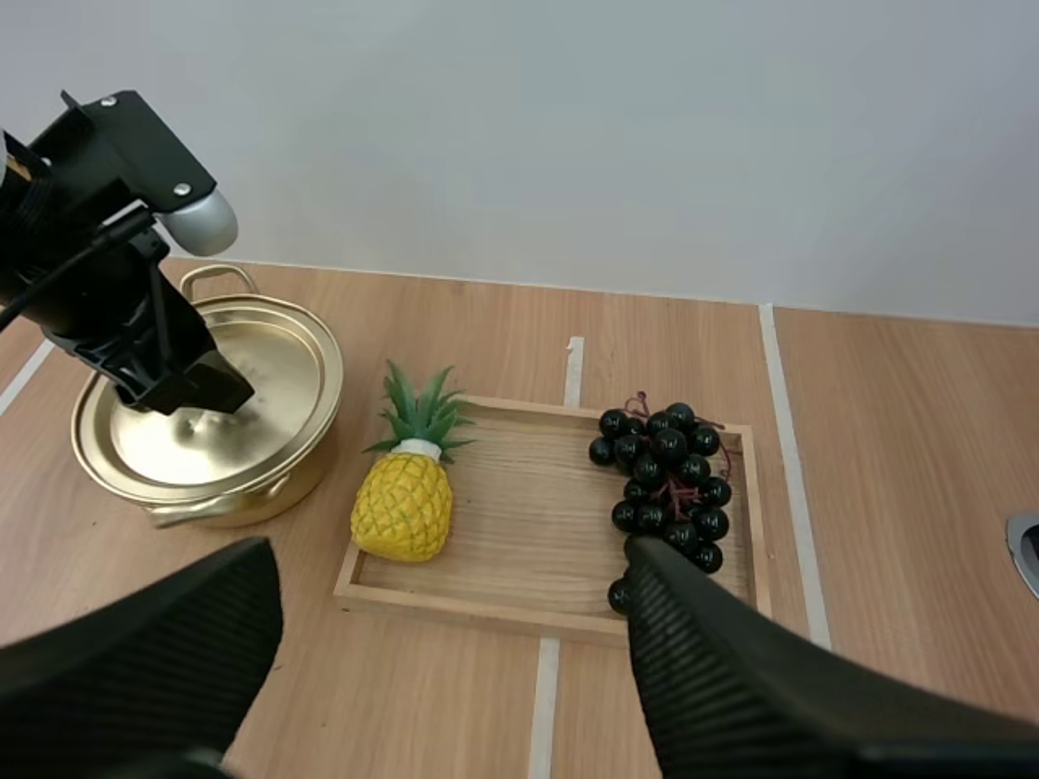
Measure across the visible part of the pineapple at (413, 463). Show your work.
True size ≈ 12.9 cm
Edge pixels: (390, 559), (435, 374)
Apparent size = √((435 − 390)² + (559 − 374)²) = 190 px
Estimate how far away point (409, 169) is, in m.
0.493
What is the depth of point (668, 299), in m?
0.564
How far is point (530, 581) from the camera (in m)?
0.399
